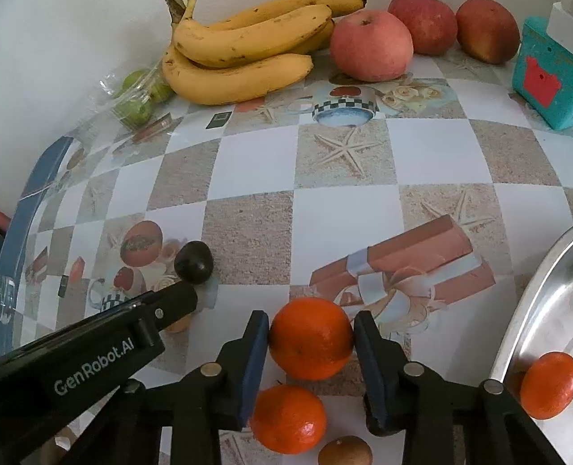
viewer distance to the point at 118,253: 8 inches
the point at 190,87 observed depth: 9 inches
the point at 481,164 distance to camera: 6 inches
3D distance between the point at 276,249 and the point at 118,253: 6 inches
